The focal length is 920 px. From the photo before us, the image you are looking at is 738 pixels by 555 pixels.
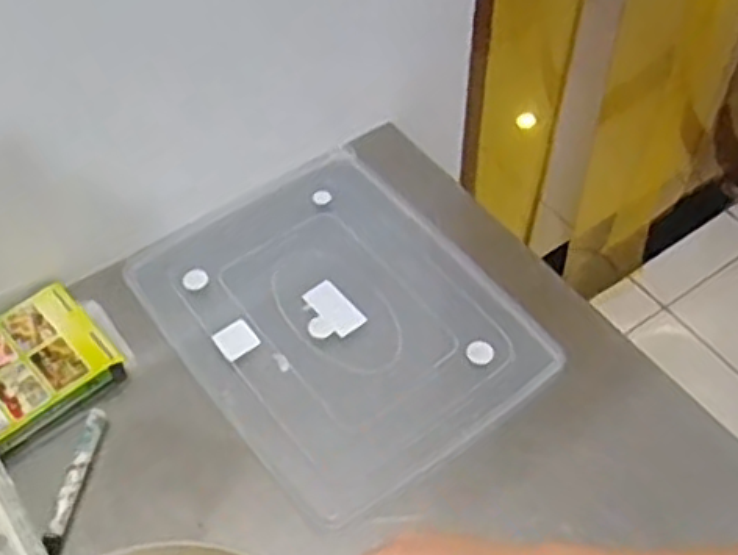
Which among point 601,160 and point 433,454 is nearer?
point 433,454

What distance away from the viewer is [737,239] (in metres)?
2.20

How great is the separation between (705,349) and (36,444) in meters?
1.45

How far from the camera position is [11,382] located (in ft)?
2.73

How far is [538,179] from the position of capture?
60.48 inches

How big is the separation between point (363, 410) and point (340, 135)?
332 mm

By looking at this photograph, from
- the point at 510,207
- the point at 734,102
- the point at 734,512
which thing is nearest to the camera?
the point at 734,512

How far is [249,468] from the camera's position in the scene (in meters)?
0.80

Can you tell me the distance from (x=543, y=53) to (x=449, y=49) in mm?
372

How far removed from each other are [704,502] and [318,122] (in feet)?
1.76

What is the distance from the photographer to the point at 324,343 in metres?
0.87

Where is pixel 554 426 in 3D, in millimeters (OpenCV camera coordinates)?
(170, 136, 838)

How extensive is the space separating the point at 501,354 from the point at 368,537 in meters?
0.21

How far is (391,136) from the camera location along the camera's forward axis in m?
1.04

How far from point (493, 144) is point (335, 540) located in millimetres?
939

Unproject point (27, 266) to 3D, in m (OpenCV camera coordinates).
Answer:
(-0.324, -0.010, 0.879)

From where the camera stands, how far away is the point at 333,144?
1.01 m

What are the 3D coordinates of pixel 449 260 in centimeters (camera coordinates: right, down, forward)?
(8.1, -1.7, 93.0)

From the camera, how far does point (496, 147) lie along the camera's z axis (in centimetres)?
156.2

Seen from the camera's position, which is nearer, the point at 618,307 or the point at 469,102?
the point at 469,102

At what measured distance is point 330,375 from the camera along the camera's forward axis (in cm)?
84.9

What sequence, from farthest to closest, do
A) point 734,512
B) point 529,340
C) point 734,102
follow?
1. point 734,102
2. point 529,340
3. point 734,512
